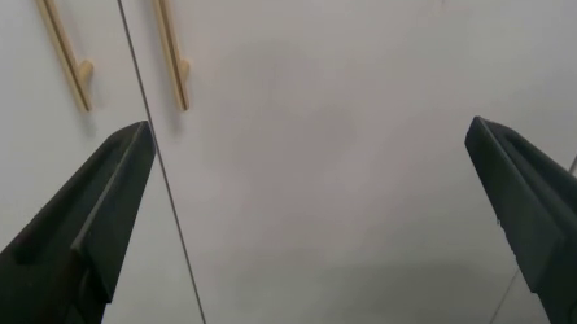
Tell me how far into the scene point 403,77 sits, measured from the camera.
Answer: It's about 0.328 meters away.
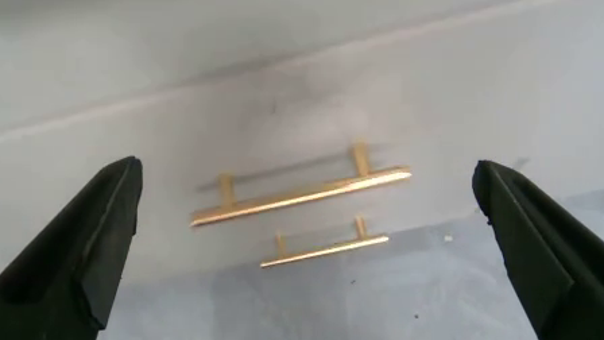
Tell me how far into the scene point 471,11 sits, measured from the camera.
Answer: It's about 0.200 meters away.
